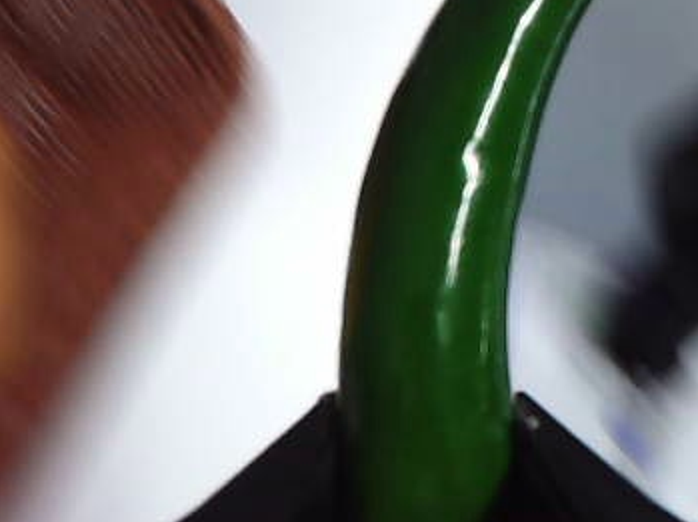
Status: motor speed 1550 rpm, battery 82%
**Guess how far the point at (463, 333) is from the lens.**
0.107 metres

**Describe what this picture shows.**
A shiny, curved green object, possibly a pepper or cucumber, stands between two black gripper jaws, with a blurred reddish-brown object on the left and a pale background.

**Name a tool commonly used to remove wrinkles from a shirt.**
An iron

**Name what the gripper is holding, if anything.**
A glossy green curved object

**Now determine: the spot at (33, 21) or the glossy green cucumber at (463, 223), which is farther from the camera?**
the spot at (33, 21)

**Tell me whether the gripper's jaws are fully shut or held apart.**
The jaws are held apart by the object between them.

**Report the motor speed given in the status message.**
1550 rpm

